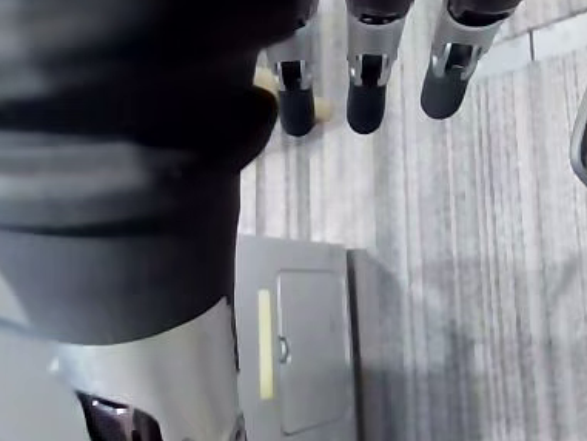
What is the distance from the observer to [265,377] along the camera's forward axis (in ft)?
1.50

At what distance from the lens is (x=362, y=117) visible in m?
0.18

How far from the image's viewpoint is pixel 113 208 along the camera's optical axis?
0.06m

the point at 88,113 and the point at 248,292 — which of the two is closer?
the point at 88,113

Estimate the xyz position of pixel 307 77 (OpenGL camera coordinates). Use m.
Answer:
(0.005, 0.048, -0.159)

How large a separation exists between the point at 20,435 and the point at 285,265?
288 millimetres

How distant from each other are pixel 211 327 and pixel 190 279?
10 mm

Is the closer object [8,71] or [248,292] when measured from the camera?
[8,71]

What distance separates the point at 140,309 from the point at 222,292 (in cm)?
1.4

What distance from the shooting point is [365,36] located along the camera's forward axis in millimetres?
149

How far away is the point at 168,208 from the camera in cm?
6.1

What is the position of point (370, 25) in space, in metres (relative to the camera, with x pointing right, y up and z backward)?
(0.024, 0.059, -0.143)

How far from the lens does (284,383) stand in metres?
0.47

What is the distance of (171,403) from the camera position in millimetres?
73

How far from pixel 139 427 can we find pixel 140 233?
33mm

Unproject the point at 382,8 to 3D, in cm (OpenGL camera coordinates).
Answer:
(2.4, 5.8, -12.8)

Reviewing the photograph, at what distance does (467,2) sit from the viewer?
104 mm

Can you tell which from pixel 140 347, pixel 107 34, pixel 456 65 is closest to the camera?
pixel 107 34

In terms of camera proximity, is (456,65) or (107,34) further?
(456,65)

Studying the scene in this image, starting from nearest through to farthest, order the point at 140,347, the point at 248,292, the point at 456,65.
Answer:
1. the point at 140,347
2. the point at 456,65
3. the point at 248,292

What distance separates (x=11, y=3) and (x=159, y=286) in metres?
0.04

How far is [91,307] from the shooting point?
2.56 inches
